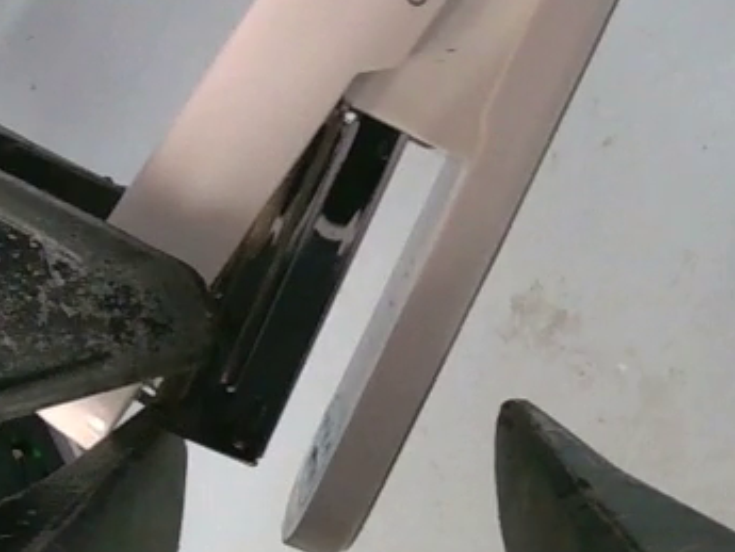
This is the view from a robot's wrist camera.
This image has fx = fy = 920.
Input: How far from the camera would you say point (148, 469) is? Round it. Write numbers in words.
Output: Five inches.
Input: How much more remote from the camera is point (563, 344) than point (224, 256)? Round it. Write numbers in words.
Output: Six inches.
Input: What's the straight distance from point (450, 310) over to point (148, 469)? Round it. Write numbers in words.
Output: Two inches.
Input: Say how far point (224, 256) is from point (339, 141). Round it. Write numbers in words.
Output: One inch.
